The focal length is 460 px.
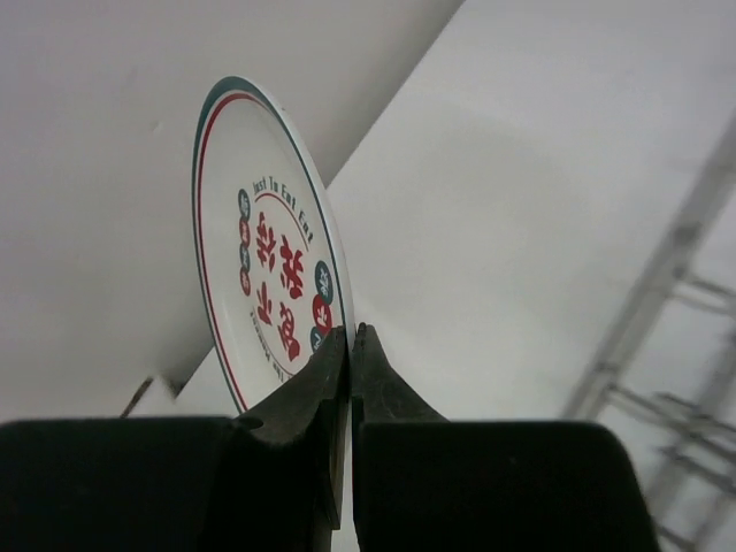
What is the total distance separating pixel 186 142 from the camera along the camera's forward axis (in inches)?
18.09

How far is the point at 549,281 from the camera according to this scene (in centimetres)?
35.4

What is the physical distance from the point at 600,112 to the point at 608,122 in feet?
0.045

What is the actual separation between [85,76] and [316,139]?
0.243m

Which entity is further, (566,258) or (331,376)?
(566,258)

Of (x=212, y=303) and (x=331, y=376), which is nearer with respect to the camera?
(x=331, y=376)

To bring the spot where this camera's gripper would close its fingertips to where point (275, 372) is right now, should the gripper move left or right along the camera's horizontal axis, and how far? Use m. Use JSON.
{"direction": "left", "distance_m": 0.042}

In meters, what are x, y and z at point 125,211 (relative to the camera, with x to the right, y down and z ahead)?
(-0.247, -0.069, 0.457)

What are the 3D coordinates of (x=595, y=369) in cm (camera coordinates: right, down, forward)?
(15.7, 6.3, 31.5)

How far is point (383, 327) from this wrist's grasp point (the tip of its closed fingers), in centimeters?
27.6

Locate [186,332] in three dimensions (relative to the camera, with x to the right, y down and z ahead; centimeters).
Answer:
(-23.3, 6.8, 57.5)

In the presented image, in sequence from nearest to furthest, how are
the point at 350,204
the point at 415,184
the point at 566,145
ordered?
the point at 566,145 < the point at 415,184 < the point at 350,204

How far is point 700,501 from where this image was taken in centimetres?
25.8

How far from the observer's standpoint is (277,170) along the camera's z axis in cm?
18.6

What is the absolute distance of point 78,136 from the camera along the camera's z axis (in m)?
0.401

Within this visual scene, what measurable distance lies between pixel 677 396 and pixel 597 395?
4.6 centimetres

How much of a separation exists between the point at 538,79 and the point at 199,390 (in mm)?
492

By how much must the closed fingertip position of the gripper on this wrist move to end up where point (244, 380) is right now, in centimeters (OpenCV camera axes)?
(-6.1, 3.4, 9.1)

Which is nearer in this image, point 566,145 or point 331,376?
point 331,376

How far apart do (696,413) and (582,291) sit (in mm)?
105

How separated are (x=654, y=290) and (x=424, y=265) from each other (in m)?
0.185

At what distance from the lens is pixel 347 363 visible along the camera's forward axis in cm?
11.5

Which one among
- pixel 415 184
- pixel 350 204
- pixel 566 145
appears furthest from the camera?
pixel 350 204

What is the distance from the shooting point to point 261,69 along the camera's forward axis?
0.471m

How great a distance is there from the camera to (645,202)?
336 millimetres

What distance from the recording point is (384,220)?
469 mm

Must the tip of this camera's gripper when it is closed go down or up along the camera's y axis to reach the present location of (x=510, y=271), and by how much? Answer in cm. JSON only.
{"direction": "up", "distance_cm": 2.5}
